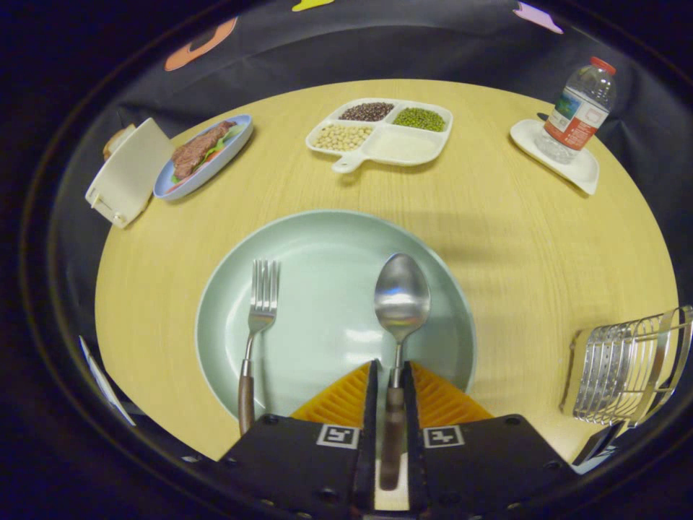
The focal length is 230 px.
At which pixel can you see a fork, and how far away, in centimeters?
(259, 318), 17.0 centimeters

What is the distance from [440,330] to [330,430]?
4.10 inches

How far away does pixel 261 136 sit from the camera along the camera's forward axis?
0.308 meters

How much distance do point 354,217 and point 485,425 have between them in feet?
0.539

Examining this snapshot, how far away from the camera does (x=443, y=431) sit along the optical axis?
2.16 inches

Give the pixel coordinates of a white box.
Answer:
(125, 173)

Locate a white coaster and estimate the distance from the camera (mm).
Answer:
[580, 170], 169 mm

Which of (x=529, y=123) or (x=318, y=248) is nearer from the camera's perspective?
(x=318, y=248)

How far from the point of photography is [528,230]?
165mm

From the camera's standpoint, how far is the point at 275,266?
0.186m

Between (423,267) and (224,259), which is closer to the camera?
(423,267)

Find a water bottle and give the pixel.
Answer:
[577, 112]

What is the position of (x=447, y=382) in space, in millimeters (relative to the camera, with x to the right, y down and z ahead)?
(51, 78, 102)

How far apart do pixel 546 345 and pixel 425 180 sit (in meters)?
0.207

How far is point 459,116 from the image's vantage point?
25.4cm

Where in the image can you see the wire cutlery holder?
(627,365)

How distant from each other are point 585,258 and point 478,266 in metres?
0.130

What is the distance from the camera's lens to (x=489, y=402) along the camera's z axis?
11.5 cm

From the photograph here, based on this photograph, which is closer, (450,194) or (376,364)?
(376,364)

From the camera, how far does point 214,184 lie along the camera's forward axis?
10.79 inches

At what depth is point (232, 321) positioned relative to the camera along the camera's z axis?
0.172 m

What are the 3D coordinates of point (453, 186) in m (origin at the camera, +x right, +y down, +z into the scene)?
(0.101, -0.084, 0.199)

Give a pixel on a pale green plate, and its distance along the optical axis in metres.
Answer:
[306,238], 0.186 metres
